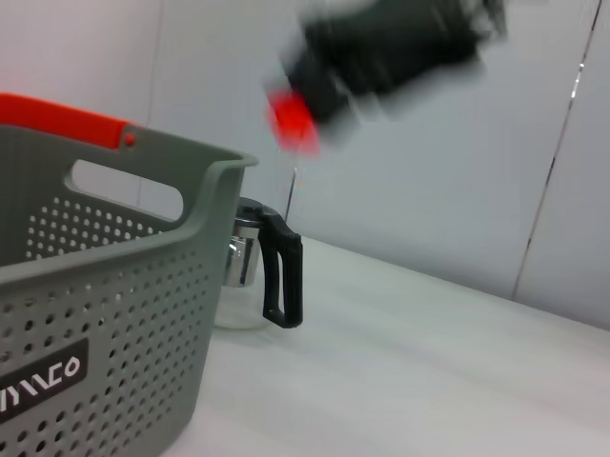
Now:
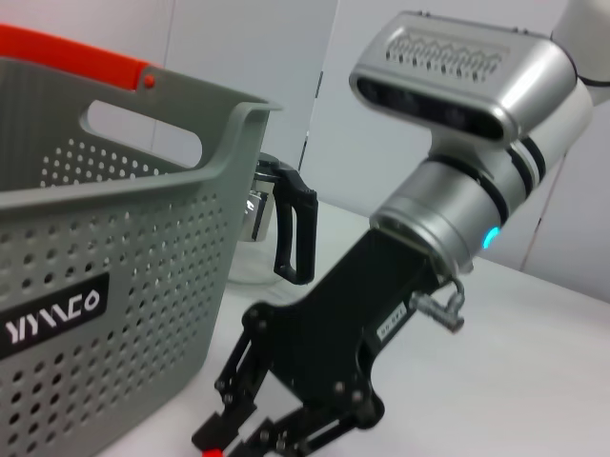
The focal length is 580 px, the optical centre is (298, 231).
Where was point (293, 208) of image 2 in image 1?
[278, 253]
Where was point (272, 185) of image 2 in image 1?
[256, 230]
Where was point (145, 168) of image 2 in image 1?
[129, 223]
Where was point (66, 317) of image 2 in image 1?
[47, 385]
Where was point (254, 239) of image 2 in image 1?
[242, 284]
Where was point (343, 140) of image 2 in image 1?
[329, 177]
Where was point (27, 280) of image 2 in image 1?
[6, 353]
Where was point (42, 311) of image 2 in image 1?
[23, 382]
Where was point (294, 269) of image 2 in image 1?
[282, 313]
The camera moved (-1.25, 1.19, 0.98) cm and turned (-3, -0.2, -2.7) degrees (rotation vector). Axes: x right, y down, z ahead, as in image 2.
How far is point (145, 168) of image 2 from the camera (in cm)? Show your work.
Same point in image 1: (129, 223)
Lens distortion: small
Corrected for the turn = (129, 223) rotated by (3, 0.2, 2.7) degrees = (132, 185)
Parallax in y = 185 − 168 = 17 px
Pixels from centre = 185 − 231 = -46 px
Depth = (focal length × move down − pixels from centre × move ahead) ÷ parallax = (580 × 1.19 − (-46) × 0.98) ÷ 17 = (690.2 − (-45.08)) ÷ 17 = 735.28 ÷ 17 = 43.3 cm
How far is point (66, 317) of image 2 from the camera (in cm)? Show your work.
Same point in image 1: (47, 385)
Lens distortion: small
Corrected for the turn = (47, 385) rotated by (3, 0.2, 2.7) degrees = (46, 341)
Parallax in y = 341 − 317 = 24 px
Pixels from centre = 341 − 231 = 110 px
Depth = (focal length × move down − pixels from centre × move ahead) ÷ parallax = (580 × 1.19 − 110 × 0.98) ÷ 24 = (690.2 − 107.8) ÷ 24 = 582.4 ÷ 24 = 24.3 cm
